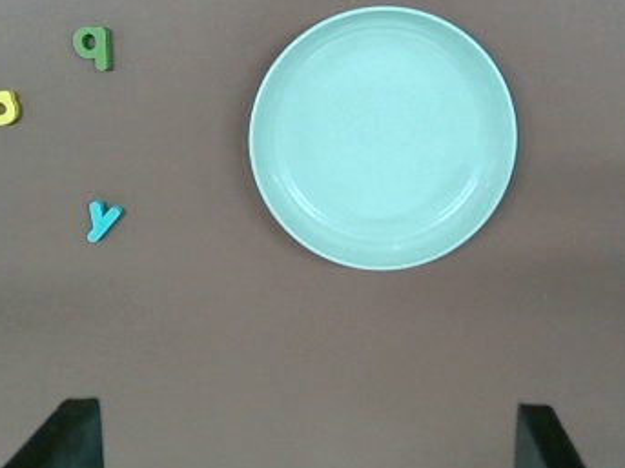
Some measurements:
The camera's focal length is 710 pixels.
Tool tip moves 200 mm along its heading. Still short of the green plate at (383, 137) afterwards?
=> yep
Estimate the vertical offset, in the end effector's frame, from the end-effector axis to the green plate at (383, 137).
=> up: 35 mm
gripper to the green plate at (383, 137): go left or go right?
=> right
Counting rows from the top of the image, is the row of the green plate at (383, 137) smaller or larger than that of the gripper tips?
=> smaller
